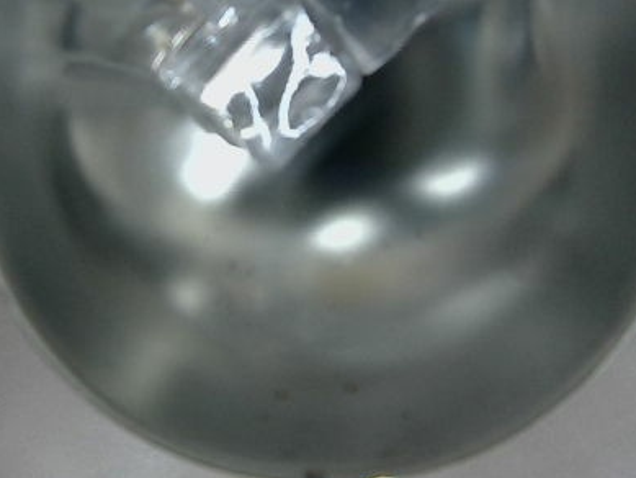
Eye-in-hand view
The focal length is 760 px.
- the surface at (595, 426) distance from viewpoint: 21.2 in
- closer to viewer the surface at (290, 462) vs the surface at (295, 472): The surface at (295, 472)
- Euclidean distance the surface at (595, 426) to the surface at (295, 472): 18.0 in
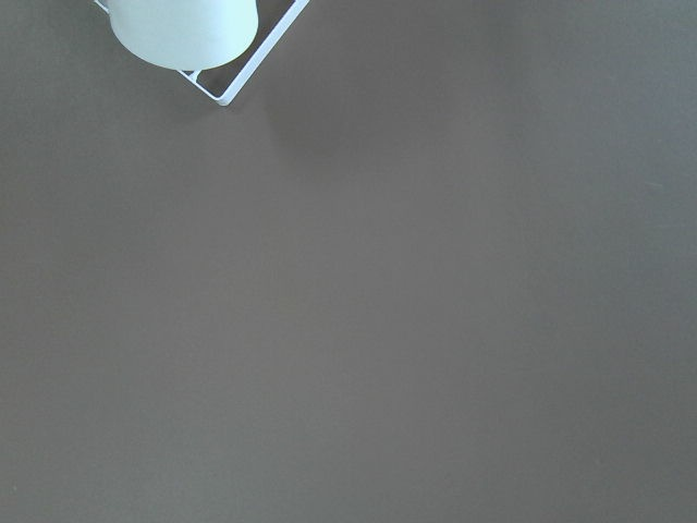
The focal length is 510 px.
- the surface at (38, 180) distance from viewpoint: 14.2 in
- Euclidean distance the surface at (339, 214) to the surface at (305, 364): 4.1 in
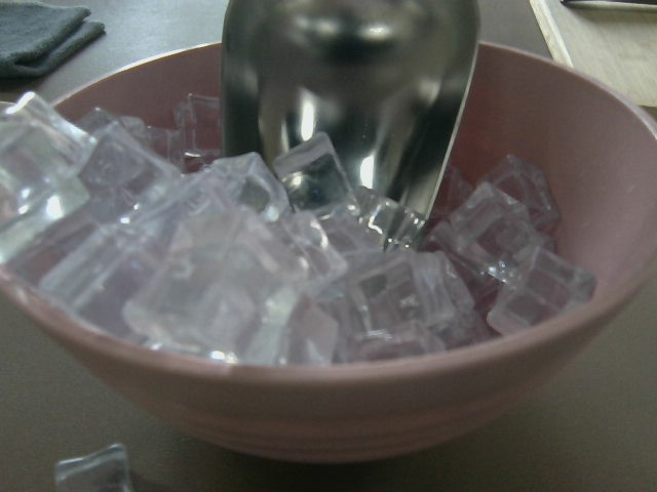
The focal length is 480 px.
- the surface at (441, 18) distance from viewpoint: 6.9 in
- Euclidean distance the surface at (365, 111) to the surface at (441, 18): 1.7 in
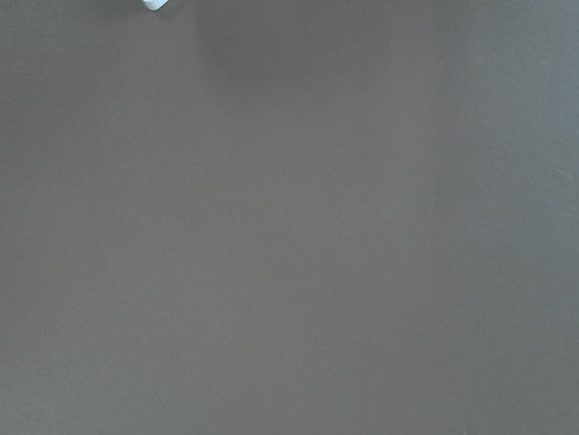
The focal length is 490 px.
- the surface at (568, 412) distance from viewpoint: 12.9 in
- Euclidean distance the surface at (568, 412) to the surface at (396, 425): 4.7 in
